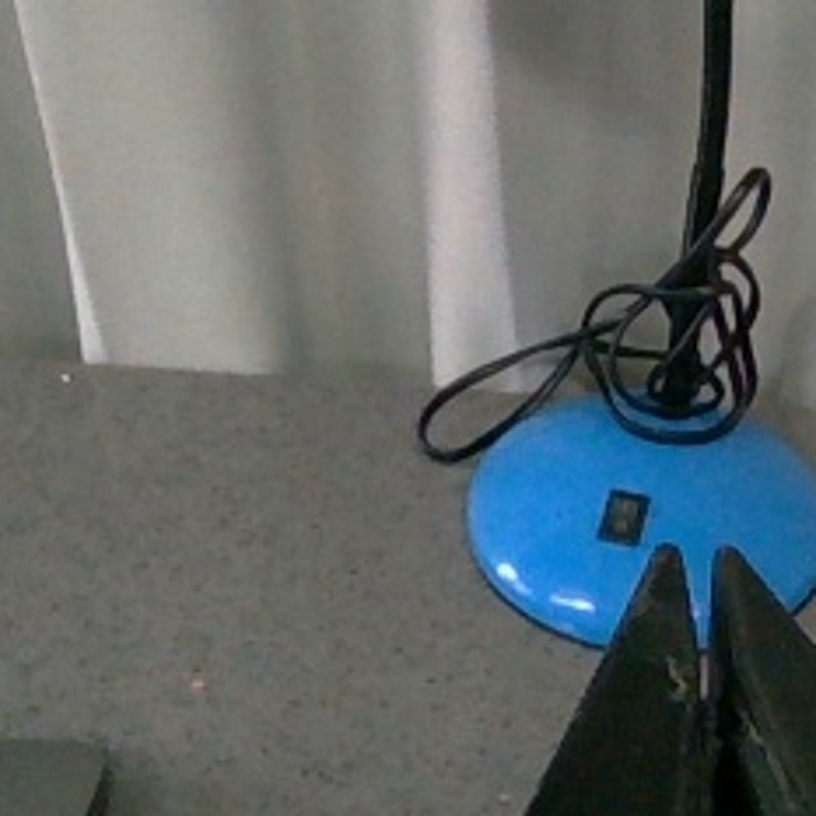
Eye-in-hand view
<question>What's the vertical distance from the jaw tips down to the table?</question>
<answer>about 29 centimeters</answer>
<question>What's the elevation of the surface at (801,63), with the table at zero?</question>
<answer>about 16 centimeters</answer>
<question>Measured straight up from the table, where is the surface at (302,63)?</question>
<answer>about 13 centimeters</answer>
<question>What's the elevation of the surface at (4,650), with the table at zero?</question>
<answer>about 0 centimeters</answer>
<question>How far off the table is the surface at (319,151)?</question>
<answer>about 9 centimeters</answer>
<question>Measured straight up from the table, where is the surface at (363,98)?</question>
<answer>about 12 centimeters</answer>
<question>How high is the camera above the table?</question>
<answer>about 36 centimeters</answer>
